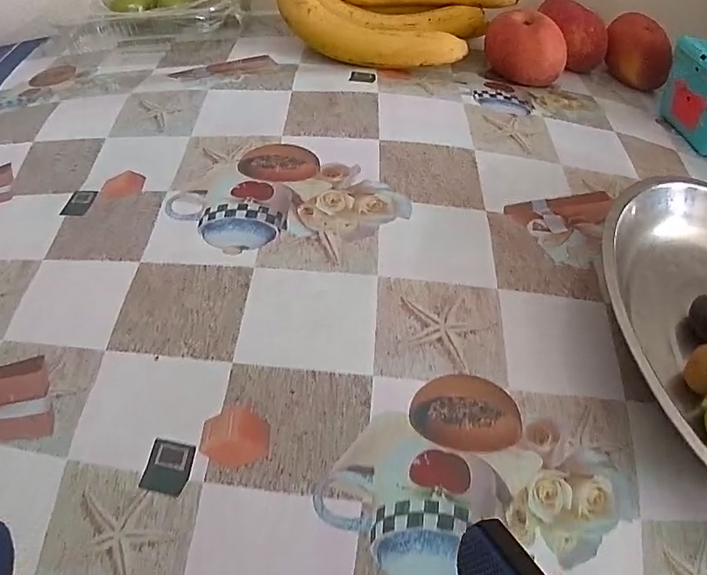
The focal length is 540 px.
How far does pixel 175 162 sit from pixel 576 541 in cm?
33.1

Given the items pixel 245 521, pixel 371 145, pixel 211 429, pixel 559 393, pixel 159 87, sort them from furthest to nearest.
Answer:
1. pixel 159 87
2. pixel 371 145
3. pixel 559 393
4. pixel 211 429
5. pixel 245 521

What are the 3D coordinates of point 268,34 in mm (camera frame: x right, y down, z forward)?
(-72, -255, 495)

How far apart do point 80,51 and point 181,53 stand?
134 millimetres

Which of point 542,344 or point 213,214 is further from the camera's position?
point 213,214

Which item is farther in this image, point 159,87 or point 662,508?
point 159,87

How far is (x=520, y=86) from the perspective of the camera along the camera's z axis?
443 mm

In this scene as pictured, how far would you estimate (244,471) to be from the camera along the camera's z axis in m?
0.215

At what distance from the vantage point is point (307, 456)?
22.1 cm

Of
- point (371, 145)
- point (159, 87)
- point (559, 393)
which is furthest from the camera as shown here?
point (159, 87)

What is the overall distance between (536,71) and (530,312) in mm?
250

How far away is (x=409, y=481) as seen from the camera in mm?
217

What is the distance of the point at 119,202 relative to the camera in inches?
12.80

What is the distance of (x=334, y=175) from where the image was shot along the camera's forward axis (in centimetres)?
34.5

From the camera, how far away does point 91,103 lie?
1.313 feet

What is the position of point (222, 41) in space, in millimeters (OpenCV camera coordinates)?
(-117, -249, 488)

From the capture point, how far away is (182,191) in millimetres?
331

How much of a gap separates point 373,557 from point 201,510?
7.4cm

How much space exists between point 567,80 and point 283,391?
413 millimetres

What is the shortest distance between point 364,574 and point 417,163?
0.257m

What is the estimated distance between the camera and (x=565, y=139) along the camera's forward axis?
0.389 m

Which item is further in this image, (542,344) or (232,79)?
(232,79)

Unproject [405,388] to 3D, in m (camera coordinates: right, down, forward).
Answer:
(0.025, 0.046, 0.247)
